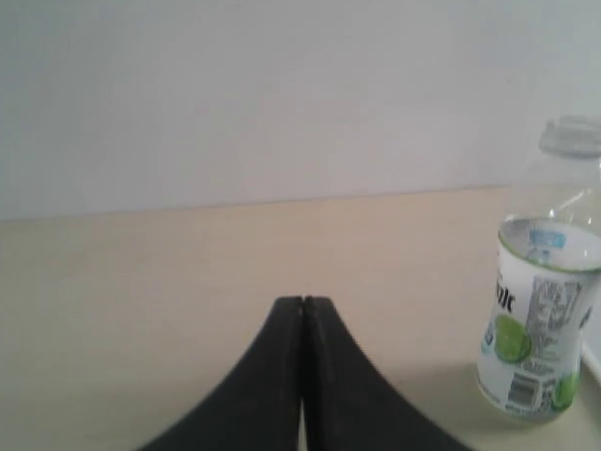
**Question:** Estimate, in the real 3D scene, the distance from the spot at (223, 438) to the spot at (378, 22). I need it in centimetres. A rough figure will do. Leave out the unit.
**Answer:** 60

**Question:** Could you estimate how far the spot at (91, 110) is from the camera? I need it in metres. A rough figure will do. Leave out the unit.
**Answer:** 0.61

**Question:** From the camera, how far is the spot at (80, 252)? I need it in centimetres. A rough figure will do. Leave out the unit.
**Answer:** 60

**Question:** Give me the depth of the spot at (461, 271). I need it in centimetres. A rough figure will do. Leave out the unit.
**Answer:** 55

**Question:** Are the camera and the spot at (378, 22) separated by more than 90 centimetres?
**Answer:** No.

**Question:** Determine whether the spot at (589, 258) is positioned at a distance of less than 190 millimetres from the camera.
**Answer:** No.

